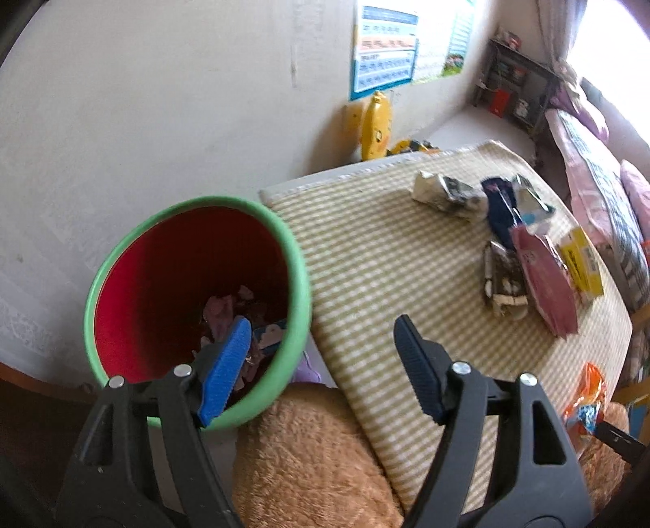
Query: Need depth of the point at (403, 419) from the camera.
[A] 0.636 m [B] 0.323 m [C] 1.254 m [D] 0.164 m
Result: [D] 0.164 m
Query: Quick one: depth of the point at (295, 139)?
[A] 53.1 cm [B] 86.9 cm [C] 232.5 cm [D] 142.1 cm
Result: [A] 53.1 cm
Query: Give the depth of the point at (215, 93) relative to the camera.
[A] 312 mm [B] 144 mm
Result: [A] 312 mm
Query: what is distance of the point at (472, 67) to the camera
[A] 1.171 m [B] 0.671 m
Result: [A] 1.171 m
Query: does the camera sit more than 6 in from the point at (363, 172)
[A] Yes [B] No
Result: [A] Yes
